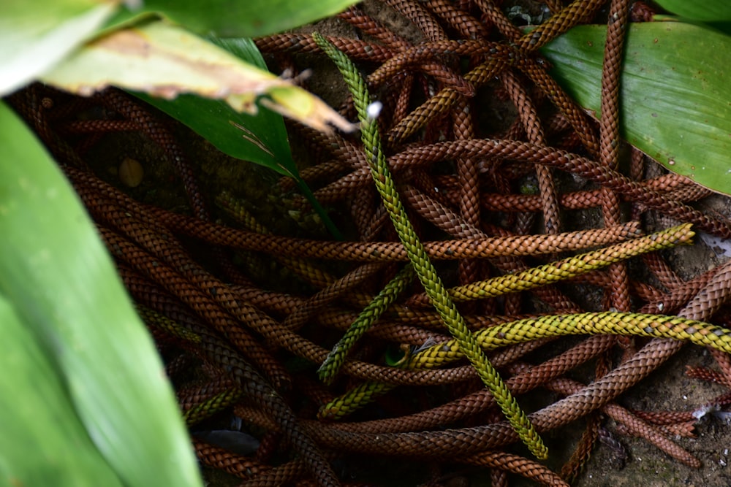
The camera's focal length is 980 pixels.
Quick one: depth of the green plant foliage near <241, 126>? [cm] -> 38.7
